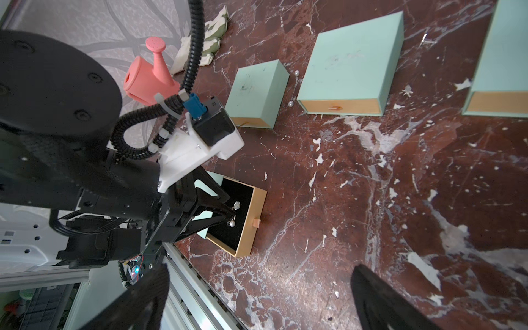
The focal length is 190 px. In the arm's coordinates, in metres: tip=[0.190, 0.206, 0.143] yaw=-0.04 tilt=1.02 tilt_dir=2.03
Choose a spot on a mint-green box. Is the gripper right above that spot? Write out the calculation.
Mint-green box: pixel (261, 80)
Where the gripper would land: (338, 259)
Gap right in the picture ≈ -0.068 m
Gap up in the picture ≈ 0.235 m
Picture right, in the arm's axes = (cos(yaw), sin(yaw)) = (cos(-0.04), sin(-0.04)) = (0.999, -0.040)
Picture up, in the arm's axes = (-sin(yaw), cos(yaw)) = (0.040, 0.999)
Move = gap right × picture right + gap up × picture up = -0.068 × (0.999, -0.040) + 0.235 × (0.040, 0.999) = (-0.059, 0.237) m
Target = tip + move = (0.190, 0.206) + (-0.059, 0.237) = (0.131, 0.443) m
Length of the move = √((-0.059)² + 0.237²) = 0.244 m
Lined up (within 0.02 m)? 0.244 ≥ 0.02, so no
